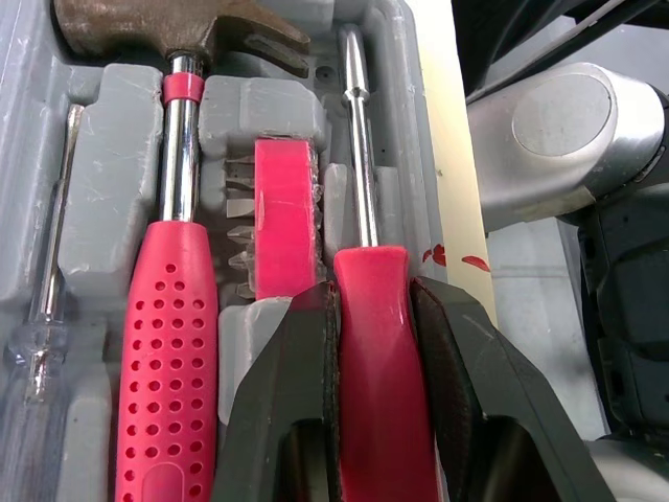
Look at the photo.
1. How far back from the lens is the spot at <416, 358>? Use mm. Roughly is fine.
About 85 mm.
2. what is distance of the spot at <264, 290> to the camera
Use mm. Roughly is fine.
About 100 mm.
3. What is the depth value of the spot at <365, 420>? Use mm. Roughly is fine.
About 79 mm.
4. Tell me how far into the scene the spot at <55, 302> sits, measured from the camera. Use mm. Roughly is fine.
About 97 mm.
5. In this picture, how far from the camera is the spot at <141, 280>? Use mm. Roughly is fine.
About 97 mm.
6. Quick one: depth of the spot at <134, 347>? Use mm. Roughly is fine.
About 94 mm.
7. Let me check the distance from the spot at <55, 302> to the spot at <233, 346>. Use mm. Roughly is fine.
About 44 mm.
